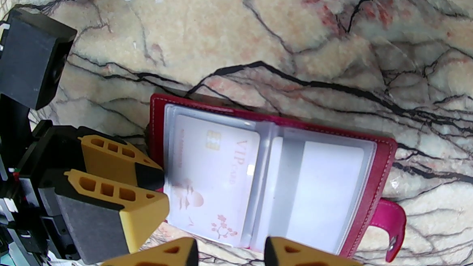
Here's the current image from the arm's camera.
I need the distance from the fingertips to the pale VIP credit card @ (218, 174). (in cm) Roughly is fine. 8 cm
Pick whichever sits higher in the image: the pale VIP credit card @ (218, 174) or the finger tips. the pale VIP credit card @ (218, 174)
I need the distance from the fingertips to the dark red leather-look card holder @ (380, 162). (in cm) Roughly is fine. 10 cm
